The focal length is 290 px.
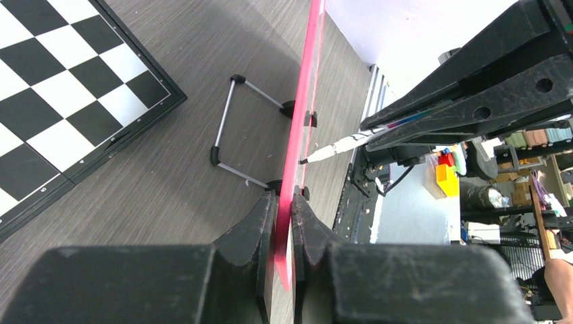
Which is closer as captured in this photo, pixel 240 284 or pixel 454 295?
pixel 454 295

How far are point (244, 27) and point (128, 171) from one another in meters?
0.315

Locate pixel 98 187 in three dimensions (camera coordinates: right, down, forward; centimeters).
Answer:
(-18.6, 2.3, 28.7)

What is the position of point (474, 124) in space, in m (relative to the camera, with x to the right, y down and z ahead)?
(0.135, -0.028, 0.207)

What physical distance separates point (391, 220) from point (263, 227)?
64.2cm

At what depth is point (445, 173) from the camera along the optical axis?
93.4 cm

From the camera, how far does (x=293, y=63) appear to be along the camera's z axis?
0.560 meters

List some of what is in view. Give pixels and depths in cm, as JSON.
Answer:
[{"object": "whiteboard", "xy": [304, 101], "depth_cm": 15.6}, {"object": "marker", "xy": [338, 144], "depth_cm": 22.1}]

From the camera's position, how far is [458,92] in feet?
0.666

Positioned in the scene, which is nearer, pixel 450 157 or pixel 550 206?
pixel 450 157

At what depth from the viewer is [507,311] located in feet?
0.096

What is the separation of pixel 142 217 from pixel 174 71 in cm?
18.9

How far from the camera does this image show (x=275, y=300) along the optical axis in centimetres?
40.3

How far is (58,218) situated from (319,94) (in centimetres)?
47.4

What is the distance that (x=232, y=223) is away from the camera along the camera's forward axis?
0.384 m

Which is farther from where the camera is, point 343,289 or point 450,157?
point 450,157

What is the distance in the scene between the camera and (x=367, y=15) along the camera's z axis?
0.718m

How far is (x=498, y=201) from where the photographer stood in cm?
292.2
